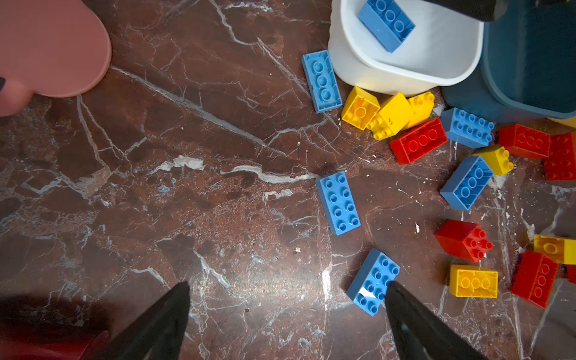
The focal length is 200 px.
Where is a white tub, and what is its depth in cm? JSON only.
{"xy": [436, 58], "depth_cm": 25.2}
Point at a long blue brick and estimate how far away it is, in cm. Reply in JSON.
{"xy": [466, 183], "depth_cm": 26.3}
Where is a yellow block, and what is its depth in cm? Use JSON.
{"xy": [472, 280], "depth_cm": 26.4}
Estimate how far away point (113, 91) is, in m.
0.210
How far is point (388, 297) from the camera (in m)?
0.093
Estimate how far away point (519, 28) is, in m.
0.307
